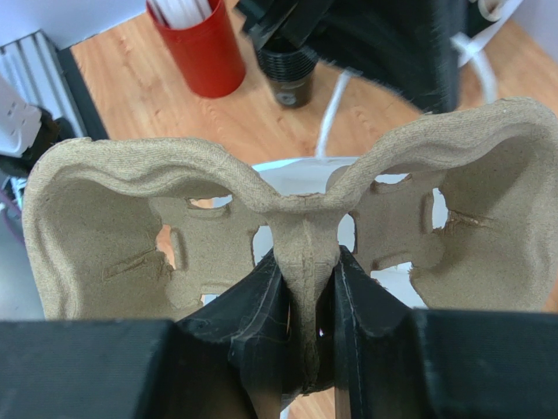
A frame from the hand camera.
The z-distance from the camera to the brown pulp cup carrier seen at (290, 218) is 10.8 centimetres.
The distance between the lens and point (79, 213) is 13.8 centimetres.
The segment joining point (52, 210) and point (208, 56) has a length of 47.6 centimetres.
The depth of point (52, 210) is 13.1 centimetres.
The camera is separated from point (208, 56) by 55.1 centimetres.
As for point (50, 226) and point (22, 121), the farther away is point (22, 121).
Out of point (6, 391) and point (278, 317), closest to the camera is point (6, 391).
The distance separating the brown pulp cup carrier seen at (290, 218) and point (22, 121) is roughly 47.4 centimetres.
